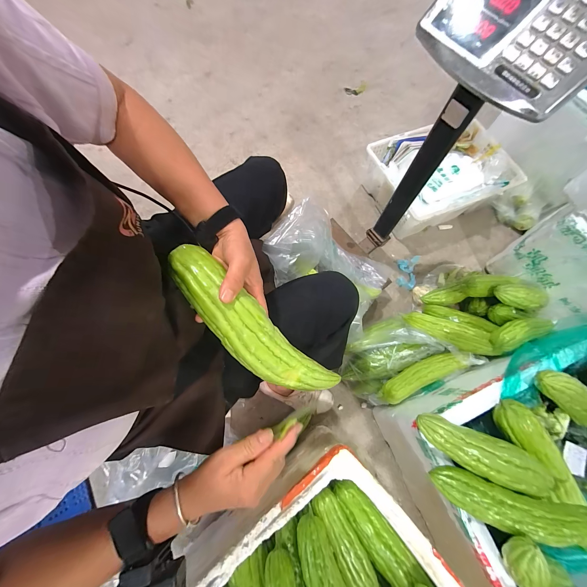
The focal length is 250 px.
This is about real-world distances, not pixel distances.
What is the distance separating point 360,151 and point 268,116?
46.7 cm

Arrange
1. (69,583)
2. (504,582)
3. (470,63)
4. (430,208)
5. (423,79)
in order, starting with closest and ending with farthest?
1. (69,583)
2. (470,63)
3. (504,582)
4. (430,208)
5. (423,79)

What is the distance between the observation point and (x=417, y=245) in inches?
38.78

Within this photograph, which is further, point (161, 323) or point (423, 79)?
point (423, 79)

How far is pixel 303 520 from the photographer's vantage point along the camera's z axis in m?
0.472

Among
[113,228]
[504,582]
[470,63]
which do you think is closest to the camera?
[113,228]

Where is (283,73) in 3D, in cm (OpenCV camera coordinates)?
(-5.3, -114.9, 128.8)

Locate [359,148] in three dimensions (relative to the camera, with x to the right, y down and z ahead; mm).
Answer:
(301, -664, 1131)

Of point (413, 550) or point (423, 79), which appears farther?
point (423, 79)

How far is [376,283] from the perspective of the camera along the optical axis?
2.536 feet

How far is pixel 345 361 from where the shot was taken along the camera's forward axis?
0.741m

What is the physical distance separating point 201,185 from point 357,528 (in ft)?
2.238

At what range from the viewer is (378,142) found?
0.935 metres

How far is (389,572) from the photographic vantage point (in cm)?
47.6

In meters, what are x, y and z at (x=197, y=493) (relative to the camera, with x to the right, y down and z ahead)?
(-0.104, 0.215, 0.266)

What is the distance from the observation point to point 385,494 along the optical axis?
1.443 feet

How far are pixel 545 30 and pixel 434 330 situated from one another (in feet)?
1.882

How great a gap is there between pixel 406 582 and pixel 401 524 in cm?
16.5

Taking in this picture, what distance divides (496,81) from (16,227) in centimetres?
59.0

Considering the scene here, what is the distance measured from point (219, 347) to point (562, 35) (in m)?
0.614

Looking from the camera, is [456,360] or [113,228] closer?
[113,228]

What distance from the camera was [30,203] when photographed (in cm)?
15.3

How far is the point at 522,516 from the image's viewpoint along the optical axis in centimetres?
38.7
